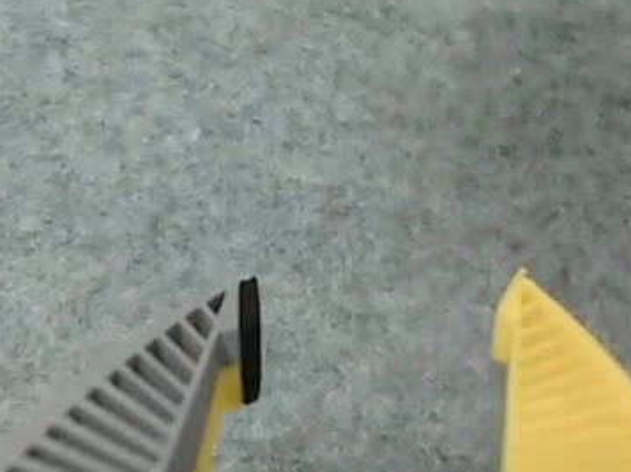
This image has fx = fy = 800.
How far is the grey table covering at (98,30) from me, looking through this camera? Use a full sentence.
The grey table covering at (98,30) is at a depth of 26.6cm.

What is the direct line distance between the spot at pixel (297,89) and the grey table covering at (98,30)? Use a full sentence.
The distance from the spot at pixel (297,89) to the grey table covering at (98,30) is 7.1cm.

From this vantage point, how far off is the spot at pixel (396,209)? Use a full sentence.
From where the picture was taken, the spot at pixel (396,209) is about 28.4cm away.

